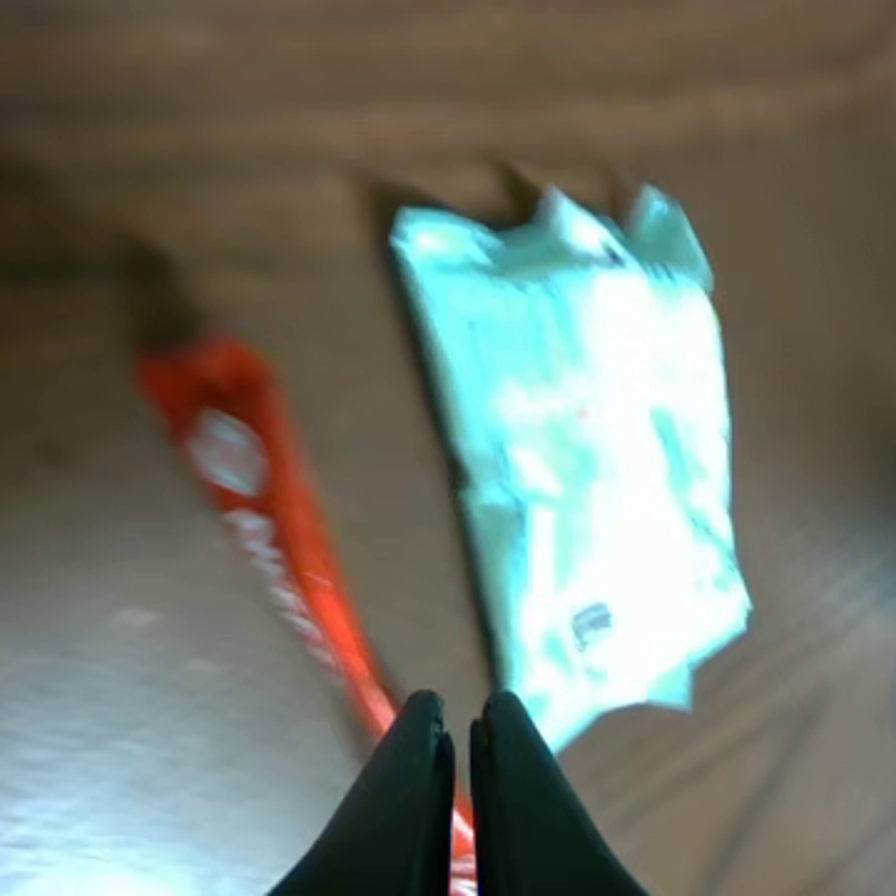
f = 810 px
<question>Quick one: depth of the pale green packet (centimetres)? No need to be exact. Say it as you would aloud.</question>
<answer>eighteen centimetres</answer>
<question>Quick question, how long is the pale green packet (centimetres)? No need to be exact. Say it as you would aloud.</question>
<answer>thirteen centimetres</answer>
